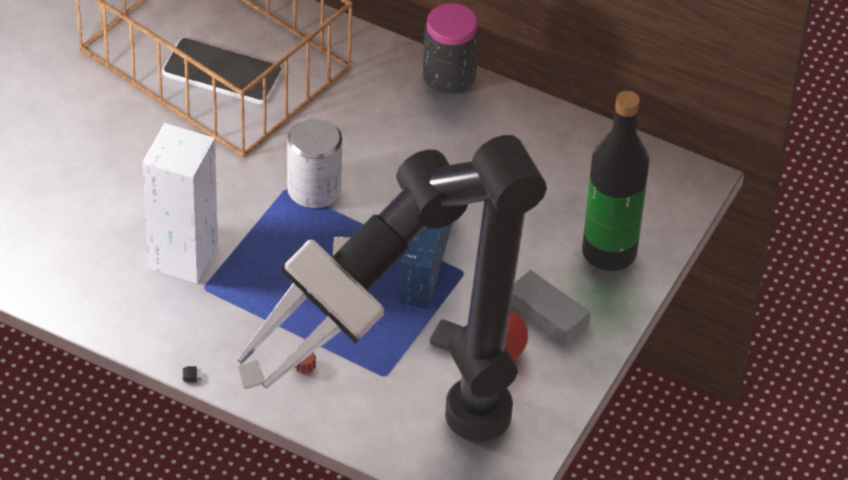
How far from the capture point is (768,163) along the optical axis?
4516 mm

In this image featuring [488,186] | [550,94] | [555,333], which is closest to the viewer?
[488,186]

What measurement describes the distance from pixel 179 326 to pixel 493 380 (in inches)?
18.12

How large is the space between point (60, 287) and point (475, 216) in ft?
1.889

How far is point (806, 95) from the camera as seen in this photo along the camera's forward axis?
538.2cm

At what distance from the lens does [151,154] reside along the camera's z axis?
4.043 m

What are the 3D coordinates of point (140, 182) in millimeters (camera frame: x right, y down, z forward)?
(-391, -79, 4298)

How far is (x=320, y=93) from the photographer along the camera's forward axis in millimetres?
4418

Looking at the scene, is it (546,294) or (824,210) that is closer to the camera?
(546,294)

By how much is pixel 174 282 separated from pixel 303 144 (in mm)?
255

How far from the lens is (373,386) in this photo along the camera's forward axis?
160.69 inches

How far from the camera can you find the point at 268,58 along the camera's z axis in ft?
14.628

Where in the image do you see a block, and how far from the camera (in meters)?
[549,307], 4.141 meters

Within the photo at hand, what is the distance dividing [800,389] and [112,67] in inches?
49.99

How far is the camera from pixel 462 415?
4.012 metres

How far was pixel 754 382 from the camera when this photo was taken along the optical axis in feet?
16.309

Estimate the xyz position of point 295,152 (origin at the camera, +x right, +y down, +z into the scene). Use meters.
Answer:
(-0.173, -0.118, 4.200)

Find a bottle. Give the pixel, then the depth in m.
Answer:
(616, 191), 4.099 m

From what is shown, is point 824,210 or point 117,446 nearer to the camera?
point 117,446
